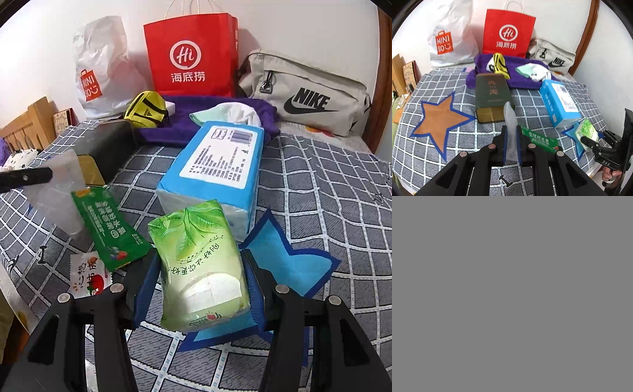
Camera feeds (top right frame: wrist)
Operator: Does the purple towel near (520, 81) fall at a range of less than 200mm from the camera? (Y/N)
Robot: N
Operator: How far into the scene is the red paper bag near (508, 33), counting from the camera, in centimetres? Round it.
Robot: approximately 33cm
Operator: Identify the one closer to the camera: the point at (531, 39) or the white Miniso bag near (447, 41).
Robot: the white Miniso bag near (447, 41)
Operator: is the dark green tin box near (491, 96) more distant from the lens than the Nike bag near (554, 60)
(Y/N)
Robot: N
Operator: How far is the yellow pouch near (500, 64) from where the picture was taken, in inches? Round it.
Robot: approximately 12in
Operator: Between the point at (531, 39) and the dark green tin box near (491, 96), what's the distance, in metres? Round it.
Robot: approximately 0.46m
